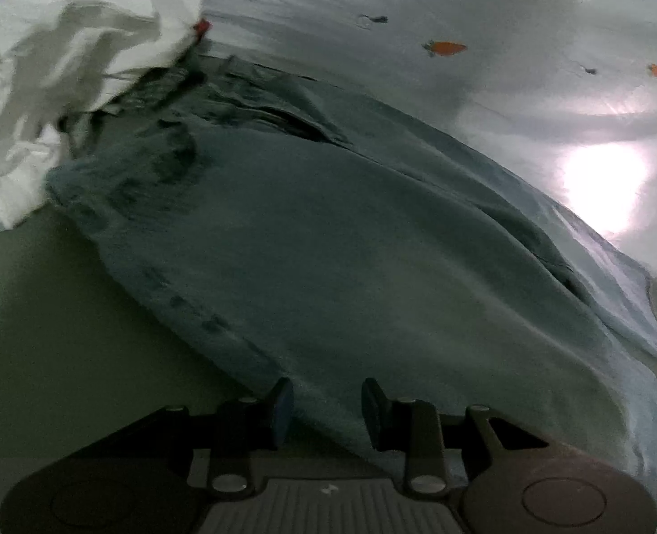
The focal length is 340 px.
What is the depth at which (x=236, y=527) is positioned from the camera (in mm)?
43

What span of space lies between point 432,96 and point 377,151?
0.251m

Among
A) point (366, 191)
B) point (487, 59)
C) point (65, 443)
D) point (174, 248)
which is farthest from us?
point (487, 59)

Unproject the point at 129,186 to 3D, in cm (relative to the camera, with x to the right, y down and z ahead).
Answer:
(-14.9, -6.5, 21.8)

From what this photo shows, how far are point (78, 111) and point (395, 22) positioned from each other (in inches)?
18.60

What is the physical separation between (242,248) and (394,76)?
0.470 meters

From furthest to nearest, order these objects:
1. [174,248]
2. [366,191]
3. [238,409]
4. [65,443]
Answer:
[366,191] > [174,248] > [65,443] > [238,409]

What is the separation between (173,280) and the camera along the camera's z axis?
190 mm

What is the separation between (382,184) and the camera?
310 mm

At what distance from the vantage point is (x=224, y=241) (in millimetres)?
224

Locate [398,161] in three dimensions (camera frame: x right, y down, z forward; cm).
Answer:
(8.6, -13.3, 40.3)

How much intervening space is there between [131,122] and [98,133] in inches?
1.64

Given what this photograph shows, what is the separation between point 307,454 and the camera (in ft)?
0.515

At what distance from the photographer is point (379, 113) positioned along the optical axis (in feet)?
1.504

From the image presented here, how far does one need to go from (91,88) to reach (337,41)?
39.6cm

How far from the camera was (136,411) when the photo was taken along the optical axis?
0.148 meters

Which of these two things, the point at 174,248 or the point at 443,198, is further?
the point at 443,198

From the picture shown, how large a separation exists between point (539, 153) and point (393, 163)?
1.257ft

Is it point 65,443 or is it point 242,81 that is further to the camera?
point 242,81

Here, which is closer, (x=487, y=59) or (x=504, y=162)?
(x=487, y=59)

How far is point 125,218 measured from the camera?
0.203 meters

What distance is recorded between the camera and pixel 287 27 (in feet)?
1.568

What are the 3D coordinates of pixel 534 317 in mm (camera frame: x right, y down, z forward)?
(203, 44, 285)
